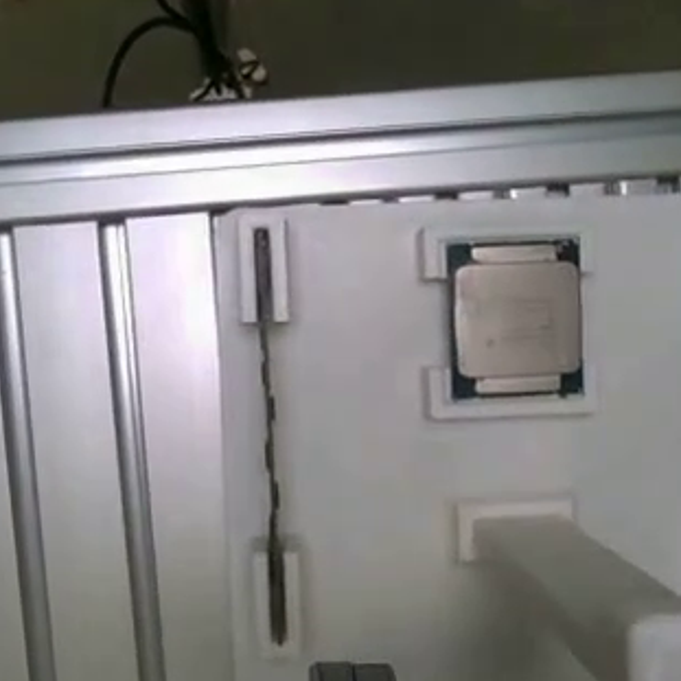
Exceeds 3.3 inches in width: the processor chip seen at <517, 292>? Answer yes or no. no
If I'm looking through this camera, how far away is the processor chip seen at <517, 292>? 28.7 centimeters
